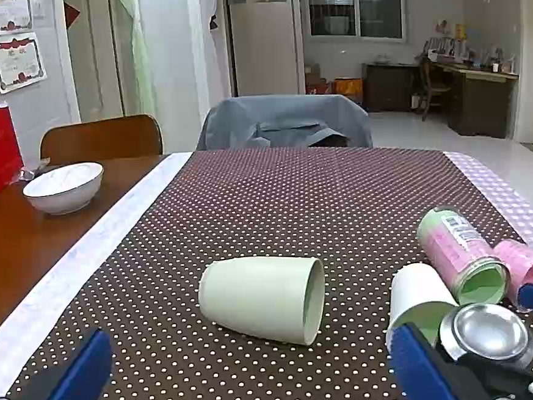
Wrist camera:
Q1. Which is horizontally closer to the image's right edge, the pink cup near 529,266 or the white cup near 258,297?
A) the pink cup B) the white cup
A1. A)

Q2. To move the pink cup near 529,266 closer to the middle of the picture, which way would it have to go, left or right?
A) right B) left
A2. B)

